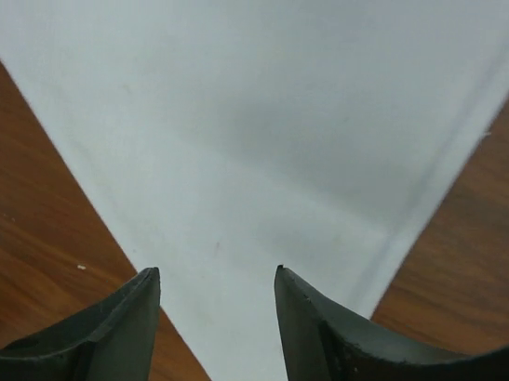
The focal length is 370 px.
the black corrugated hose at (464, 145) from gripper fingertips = Not in this picture.
